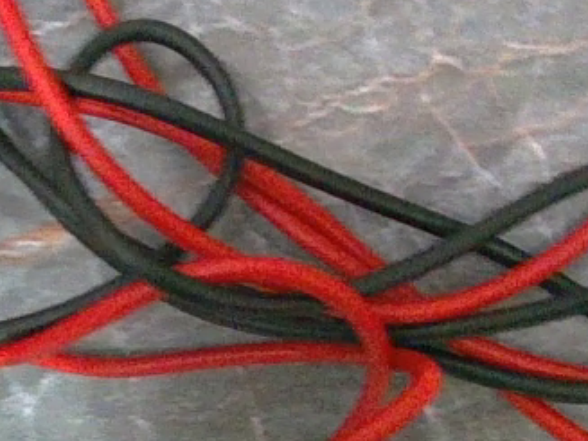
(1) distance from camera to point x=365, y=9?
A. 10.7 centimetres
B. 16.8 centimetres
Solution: A. 10.7 centimetres
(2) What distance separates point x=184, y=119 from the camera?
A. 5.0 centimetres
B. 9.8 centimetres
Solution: B. 9.8 centimetres
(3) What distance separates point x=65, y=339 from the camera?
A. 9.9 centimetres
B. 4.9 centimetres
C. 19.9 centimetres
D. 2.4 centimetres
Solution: A. 9.9 centimetres
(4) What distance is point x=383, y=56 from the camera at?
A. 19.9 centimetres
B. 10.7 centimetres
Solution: B. 10.7 centimetres
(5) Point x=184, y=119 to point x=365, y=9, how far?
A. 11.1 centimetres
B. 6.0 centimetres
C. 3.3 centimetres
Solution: C. 3.3 centimetres
